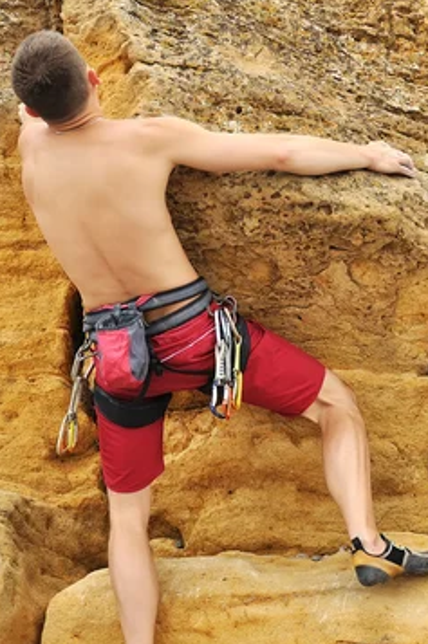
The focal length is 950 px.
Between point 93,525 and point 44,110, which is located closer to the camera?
point 44,110

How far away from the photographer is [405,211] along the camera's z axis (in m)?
4.25

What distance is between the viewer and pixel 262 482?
4.66 m

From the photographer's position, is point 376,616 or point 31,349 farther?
point 31,349

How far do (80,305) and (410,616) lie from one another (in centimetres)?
229

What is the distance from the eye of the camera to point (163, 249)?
3.98m

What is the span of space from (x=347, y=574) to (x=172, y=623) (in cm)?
78

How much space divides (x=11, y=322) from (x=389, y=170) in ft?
6.83

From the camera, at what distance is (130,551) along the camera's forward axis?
412 centimetres

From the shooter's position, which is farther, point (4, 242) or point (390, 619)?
point (4, 242)

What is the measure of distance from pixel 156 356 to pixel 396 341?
48.0 inches

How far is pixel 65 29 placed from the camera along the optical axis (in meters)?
4.69

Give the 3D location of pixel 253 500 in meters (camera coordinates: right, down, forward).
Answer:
(0.19, 0.86, 4.65)

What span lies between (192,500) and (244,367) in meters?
0.94

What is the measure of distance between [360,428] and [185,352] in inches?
34.1

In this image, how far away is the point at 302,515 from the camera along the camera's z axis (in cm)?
464

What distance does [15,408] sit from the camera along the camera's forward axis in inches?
192

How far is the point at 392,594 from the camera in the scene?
13.2 feet

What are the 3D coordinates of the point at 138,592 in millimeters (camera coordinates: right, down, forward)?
(-313, 1123, 4023)

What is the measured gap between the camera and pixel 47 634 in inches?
167

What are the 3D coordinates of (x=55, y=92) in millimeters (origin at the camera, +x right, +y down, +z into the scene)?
(-628, -906, 3714)
